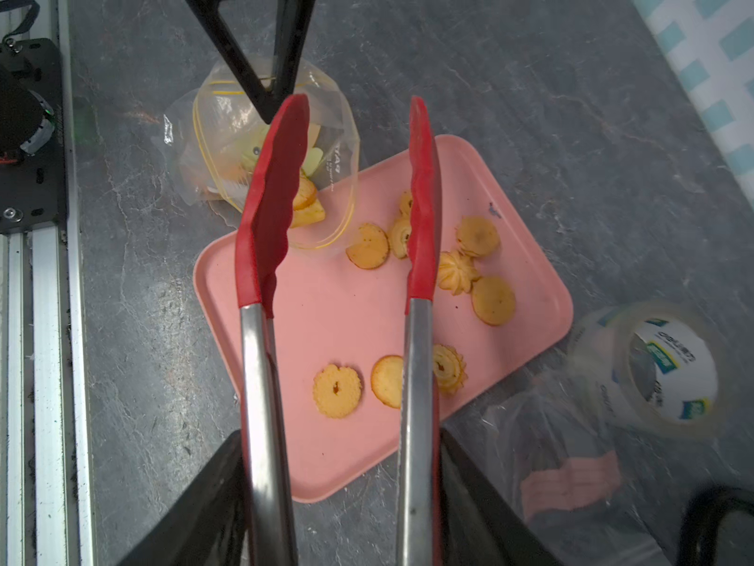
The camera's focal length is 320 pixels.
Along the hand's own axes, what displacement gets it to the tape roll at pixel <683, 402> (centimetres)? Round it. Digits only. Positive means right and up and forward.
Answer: (29, -12, 14)
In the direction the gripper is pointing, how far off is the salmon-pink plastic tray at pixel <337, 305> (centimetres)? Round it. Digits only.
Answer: 19
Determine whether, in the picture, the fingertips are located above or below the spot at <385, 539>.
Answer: Above
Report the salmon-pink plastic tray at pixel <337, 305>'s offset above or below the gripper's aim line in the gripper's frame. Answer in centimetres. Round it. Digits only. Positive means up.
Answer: -7
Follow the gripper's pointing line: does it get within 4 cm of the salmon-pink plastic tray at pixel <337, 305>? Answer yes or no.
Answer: No
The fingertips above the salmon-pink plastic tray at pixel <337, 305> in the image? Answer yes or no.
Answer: No
